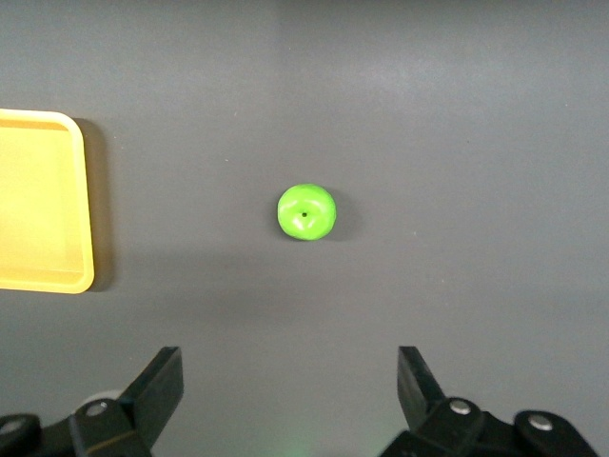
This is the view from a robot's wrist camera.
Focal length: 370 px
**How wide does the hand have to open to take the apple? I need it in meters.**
0.075

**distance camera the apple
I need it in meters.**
0.473

